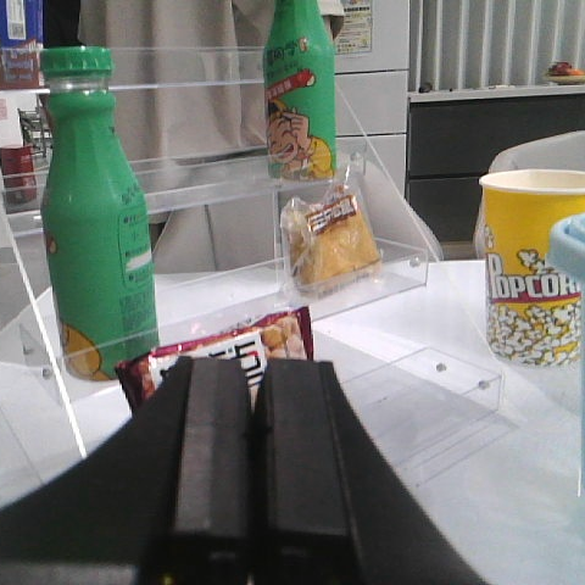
* **the green bottle - width:** 61 millimeters
* **the green bottle end-to-end length:** 201 millimeters
* **the bread/the green bottle closer to camera:** the green bottle
